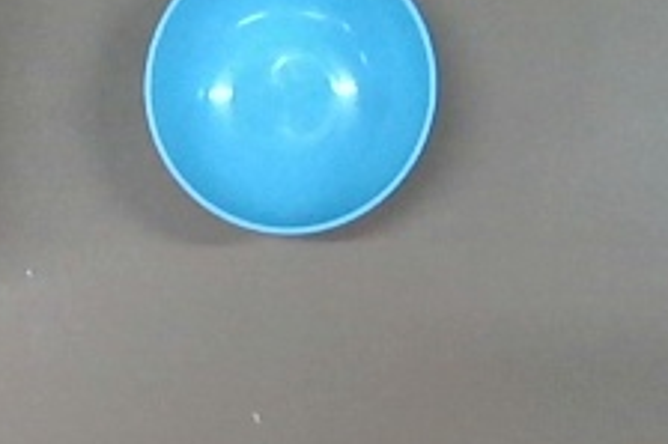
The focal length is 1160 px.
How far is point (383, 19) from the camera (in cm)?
54.7
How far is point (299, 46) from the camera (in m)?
0.57
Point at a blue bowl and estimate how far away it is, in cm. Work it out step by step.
Pixel: (293, 55)
Edges: (147, 86), (436, 86)
Apparent span = 436 - 147 = 289 px
Actual span: about 13.7 cm
Distance = focal length * actual span / apparent span = 1160 * 13.7 / 289 = 55.0 cm
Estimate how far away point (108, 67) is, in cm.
58.7
